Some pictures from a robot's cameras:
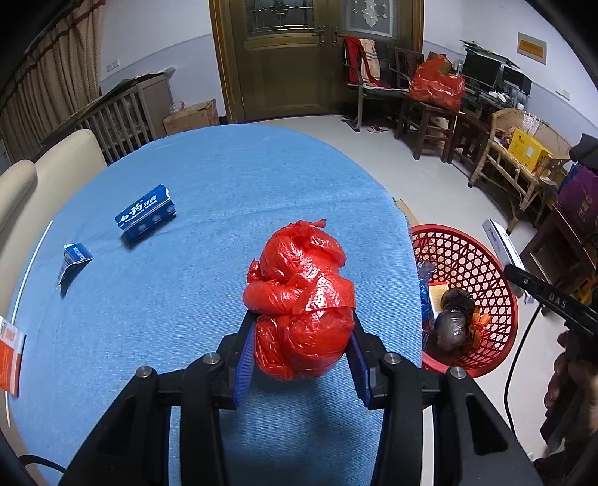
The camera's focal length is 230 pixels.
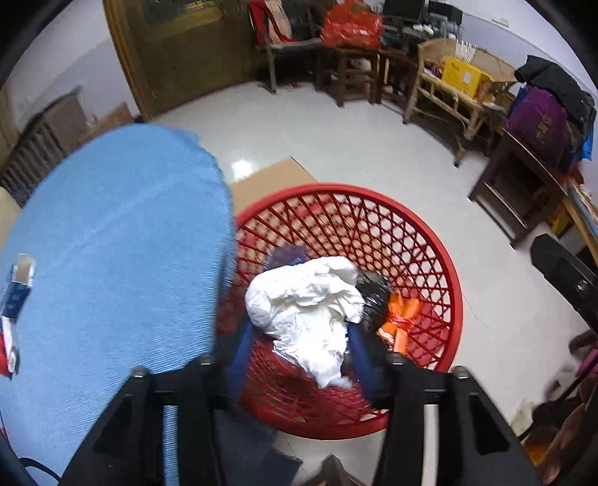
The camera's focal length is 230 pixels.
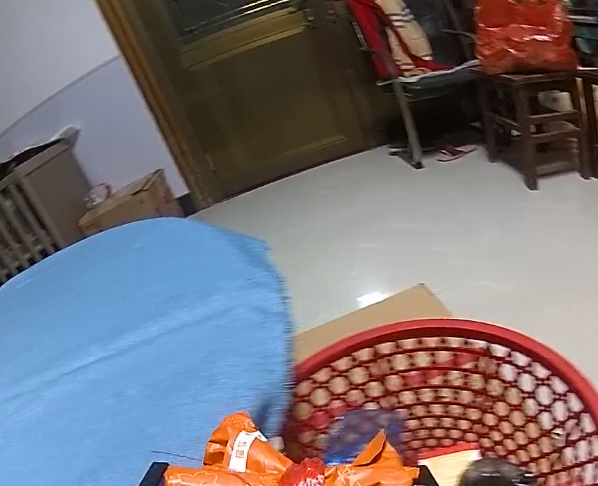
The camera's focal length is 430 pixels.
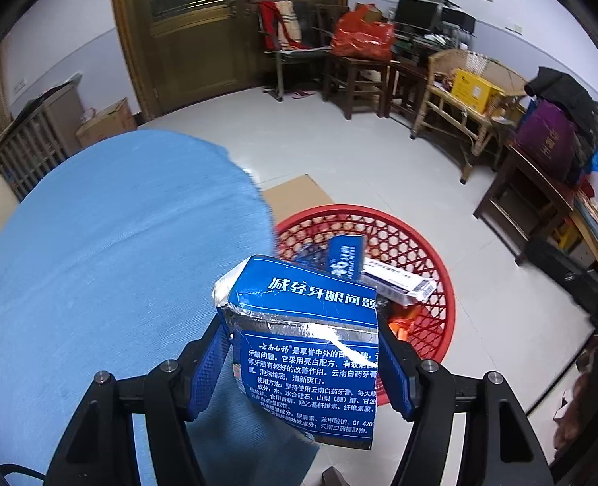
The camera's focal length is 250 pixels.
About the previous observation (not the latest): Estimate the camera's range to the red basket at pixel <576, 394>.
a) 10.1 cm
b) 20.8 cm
b) 20.8 cm
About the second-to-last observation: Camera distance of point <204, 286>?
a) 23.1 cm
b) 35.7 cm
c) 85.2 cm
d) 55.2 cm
b) 35.7 cm
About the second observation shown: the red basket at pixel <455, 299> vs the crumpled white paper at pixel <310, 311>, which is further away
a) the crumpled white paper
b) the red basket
b) the red basket
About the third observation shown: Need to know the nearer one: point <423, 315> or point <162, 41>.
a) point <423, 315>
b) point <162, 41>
a) point <423, 315>
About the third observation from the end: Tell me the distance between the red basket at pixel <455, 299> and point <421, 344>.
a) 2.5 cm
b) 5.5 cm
b) 5.5 cm
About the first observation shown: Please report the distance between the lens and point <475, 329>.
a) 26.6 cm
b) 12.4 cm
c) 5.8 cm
a) 26.6 cm
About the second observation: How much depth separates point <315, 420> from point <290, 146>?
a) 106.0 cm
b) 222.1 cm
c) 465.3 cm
a) 106.0 cm
